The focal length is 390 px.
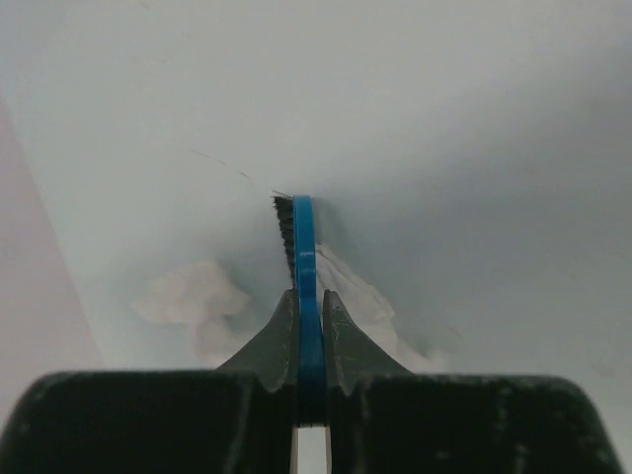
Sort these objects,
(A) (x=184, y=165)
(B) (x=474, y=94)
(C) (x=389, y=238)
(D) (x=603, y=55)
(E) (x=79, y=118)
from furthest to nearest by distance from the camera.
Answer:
(E) (x=79, y=118) → (A) (x=184, y=165) → (C) (x=389, y=238) → (B) (x=474, y=94) → (D) (x=603, y=55)

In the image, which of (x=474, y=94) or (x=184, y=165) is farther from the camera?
(x=184, y=165)

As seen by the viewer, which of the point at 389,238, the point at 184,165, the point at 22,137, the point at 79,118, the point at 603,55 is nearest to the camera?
the point at 603,55

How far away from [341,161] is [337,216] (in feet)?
0.102

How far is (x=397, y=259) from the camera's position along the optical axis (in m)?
0.204

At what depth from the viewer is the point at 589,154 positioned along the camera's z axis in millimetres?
148

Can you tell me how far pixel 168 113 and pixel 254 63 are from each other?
0.274 feet

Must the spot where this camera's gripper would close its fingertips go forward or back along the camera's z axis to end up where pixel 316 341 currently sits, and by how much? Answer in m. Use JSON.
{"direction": "back", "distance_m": 0.056}

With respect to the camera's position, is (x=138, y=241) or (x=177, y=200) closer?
(x=177, y=200)

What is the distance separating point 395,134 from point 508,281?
88mm

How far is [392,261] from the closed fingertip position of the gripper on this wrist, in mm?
70

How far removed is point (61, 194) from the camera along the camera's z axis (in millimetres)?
382

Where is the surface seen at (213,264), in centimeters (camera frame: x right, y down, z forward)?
(-7.9, 1.9, 28.3)

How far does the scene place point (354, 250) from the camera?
217mm

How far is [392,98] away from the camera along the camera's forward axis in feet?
0.595

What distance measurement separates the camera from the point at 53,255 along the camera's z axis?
427mm

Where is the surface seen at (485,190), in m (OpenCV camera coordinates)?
(0.074, -0.022, 0.172)

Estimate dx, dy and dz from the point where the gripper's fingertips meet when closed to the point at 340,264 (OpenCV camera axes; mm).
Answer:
(13, -3, 75)

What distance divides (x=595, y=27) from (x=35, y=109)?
1.435 feet

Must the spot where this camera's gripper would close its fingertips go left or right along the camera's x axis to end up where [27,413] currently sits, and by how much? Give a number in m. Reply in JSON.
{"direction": "left", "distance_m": 0.023}

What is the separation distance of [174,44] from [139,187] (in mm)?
116

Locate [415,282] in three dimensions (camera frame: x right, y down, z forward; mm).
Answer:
(50, 24, 203)

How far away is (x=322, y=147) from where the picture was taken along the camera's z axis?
209mm

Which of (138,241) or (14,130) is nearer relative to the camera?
(138,241)

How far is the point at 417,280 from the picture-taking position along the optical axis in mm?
202

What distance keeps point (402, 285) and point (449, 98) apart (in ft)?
0.317

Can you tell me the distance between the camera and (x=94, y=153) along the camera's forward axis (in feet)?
1.079
